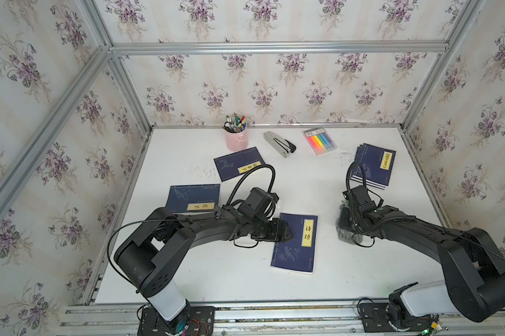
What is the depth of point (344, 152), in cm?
114.3
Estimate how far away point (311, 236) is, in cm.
88.2
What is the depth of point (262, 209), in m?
0.75
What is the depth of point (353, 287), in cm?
81.7
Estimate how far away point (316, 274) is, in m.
0.83
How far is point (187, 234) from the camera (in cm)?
47.4
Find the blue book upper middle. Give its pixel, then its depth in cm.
(378, 161), 108.2 cm
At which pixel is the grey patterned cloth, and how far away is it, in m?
(344, 235), 0.901 m
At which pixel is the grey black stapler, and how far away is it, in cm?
(284, 149), 112.0 cm
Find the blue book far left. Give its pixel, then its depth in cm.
(185, 199), 98.4 cm
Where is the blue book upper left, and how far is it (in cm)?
(231, 166), 108.6 cm
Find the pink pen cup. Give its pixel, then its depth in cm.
(236, 143), 108.1 cm
